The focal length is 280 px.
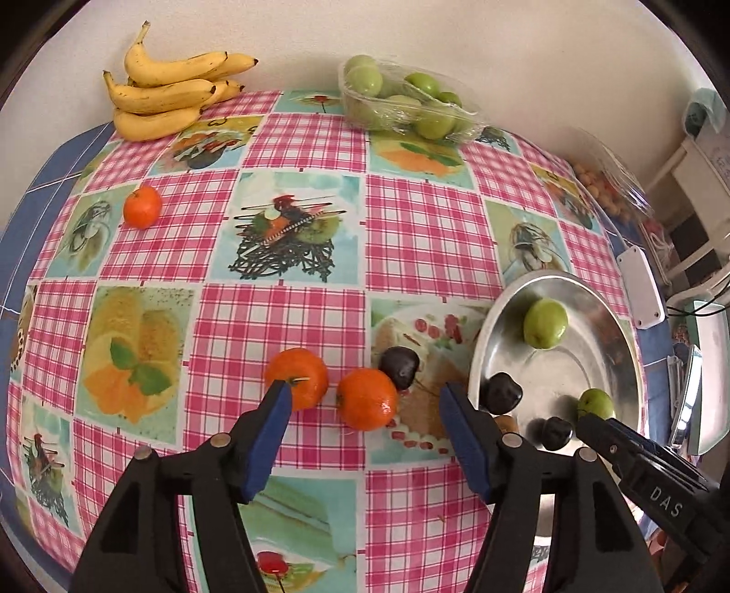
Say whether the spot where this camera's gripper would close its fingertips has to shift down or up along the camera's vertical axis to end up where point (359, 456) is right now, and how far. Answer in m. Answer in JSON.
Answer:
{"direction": "down", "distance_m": 0.055}

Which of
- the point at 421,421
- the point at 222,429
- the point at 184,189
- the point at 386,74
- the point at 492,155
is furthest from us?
the point at 492,155

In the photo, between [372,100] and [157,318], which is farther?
[372,100]

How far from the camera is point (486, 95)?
304 millimetres

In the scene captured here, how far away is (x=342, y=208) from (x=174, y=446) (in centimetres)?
22.7

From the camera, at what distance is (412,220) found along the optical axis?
233 millimetres

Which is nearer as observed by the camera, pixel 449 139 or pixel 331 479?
pixel 331 479

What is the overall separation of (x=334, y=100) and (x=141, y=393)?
402mm

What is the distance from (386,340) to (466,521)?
149 mm

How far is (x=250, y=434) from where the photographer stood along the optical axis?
7.8cm

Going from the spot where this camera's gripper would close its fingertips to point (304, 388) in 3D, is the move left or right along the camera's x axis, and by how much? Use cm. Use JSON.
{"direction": "left", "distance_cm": 3.2}

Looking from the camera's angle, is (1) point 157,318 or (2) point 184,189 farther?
(2) point 184,189

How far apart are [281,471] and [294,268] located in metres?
0.142

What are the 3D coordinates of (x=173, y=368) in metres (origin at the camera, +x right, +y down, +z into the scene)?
(-0.133, 0.038, 0.160)

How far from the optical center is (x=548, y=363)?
206mm

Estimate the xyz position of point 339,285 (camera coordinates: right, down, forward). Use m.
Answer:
(-0.017, -0.020, 0.201)

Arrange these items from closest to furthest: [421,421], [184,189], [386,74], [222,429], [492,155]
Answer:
[222,429] < [421,421] < [184,189] < [386,74] < [492,155]

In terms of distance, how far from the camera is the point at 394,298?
0.204 meters

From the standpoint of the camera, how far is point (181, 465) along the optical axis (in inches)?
2.42

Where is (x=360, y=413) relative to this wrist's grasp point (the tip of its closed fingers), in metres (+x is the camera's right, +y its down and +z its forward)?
(-0.001, 0.019, 0.013)

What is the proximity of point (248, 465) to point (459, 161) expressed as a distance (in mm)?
339

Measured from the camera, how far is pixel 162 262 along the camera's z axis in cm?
18.5

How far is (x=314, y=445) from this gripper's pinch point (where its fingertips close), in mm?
63

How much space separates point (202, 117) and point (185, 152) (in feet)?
0.304

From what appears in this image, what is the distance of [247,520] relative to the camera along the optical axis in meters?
0.132

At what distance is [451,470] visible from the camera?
0.539 ft

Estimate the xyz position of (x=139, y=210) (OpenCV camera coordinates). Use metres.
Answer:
(-0.191, -0.088, 0.170)
